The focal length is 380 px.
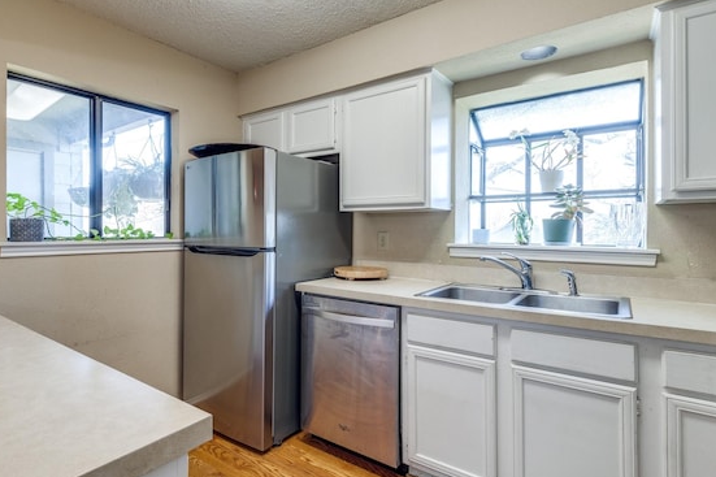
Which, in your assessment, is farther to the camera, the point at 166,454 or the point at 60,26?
the point at 60,26

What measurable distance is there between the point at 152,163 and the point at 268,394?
170 cm

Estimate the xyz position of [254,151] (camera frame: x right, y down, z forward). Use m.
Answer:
(-0.57, -0.48, 2.05)

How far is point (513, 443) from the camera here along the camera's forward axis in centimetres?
164

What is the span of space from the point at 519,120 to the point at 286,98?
5.06 ft

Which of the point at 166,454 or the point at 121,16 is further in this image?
the point at 121,16

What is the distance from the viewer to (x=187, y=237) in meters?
2.48

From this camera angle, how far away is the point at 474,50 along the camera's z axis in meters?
1.96

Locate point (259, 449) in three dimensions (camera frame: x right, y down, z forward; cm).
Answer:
(-54, 113, 209)

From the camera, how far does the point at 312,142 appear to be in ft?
8.39

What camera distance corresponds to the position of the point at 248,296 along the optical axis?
212 cm

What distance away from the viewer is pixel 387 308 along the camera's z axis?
1.91 m

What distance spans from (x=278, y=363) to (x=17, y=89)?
203cm

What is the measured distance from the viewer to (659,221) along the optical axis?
1.87 meters

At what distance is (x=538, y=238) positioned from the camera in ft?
7.54

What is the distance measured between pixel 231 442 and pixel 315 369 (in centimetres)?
66

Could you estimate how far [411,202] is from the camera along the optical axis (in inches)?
86.0

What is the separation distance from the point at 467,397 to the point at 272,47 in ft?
7.80

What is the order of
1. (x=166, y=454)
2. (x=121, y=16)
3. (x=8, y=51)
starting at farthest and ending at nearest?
(x=121, y=16) > (x=8, y=51) > (x=166, y=454)

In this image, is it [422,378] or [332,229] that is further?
[332,229]

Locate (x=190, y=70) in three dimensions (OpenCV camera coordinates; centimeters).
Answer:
(-118, -118, 258)

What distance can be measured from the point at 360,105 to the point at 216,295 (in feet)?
4.78

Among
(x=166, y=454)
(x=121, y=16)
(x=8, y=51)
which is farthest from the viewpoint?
(x=121, y=16)
